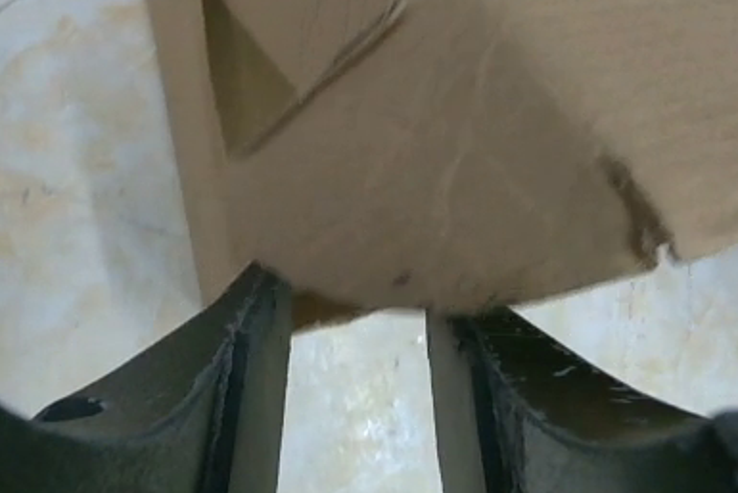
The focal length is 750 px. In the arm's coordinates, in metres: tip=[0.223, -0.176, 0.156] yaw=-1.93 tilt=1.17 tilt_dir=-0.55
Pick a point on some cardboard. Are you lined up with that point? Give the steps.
Cardboard: at (499, 43)
Spot straight below the gripper: (367, 264)
Offset right in the image ≈ -0.004 m
Offset up in the image ≈ 0.025 m
Image right, in the arm's axes = (cos(yaw), sin(yaw)) = (cos(-1.93), sin(-1.93)) = (-0.352, -0.936)
Image up, in the arm's axes = (-sin(yaw), cos(yaw)) = (0.936, -0.352)
Move = offset right × image right + offset up × image up = -0.004 × (-0.352, -0.936) + 0.025 × (0.936, -0.352) = (0.025, -0.005) m
Goal = tip + move = (0.223, -0.176) + (0.025, -0.005) = (0.248, -0.181) m
Length of the move = √(0.025² + (-0.005)²) = 0.025 m
Lined up (within 0.02 m)? 0.025 ≥ 0.02, so no
